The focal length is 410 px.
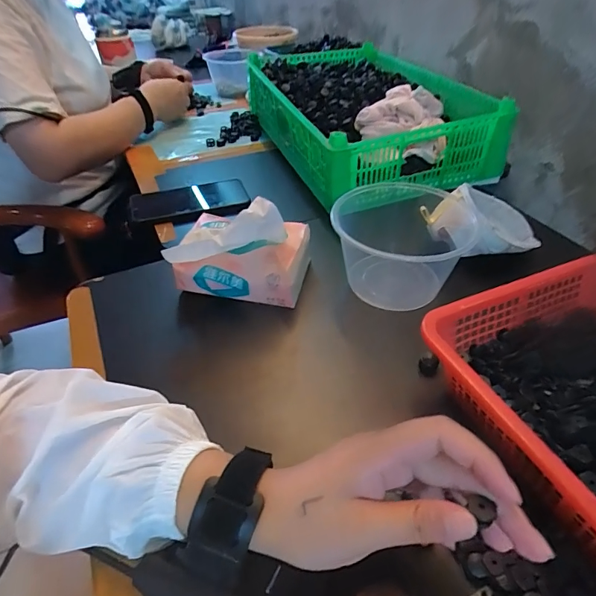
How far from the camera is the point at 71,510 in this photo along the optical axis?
0.820 ft

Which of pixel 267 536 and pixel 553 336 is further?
pixel 553 336

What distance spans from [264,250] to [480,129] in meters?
0.377

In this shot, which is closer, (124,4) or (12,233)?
(12,233)

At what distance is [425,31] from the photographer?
82.8 centimetres

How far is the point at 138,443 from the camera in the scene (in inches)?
10.31

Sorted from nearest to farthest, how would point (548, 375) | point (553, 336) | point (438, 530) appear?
point (438, 530), point (548, 375), point (553, 336)

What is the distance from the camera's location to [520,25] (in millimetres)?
631

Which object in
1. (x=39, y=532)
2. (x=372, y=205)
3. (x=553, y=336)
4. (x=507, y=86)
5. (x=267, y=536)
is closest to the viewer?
(x=267, y=536)

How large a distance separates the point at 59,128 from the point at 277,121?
0.357 m

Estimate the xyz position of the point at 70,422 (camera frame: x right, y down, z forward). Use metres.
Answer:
(-0.146, 0.080, 0.265)

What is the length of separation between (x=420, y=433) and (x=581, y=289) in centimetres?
28.0

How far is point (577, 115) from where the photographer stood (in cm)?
58.7

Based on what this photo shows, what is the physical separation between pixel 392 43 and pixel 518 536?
94.9cm

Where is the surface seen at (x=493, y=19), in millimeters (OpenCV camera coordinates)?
(316, -449, 668)

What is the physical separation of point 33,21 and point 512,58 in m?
0.762

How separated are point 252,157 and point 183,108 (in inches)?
7.95

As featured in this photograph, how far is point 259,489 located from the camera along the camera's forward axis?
23.9cm

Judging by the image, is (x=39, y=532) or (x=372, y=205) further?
(x=372, y=205)

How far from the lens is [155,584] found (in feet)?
0.783

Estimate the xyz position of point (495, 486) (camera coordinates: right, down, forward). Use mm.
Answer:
(95, 91, 199)

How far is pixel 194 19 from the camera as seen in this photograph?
1.573m

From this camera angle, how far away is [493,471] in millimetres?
200
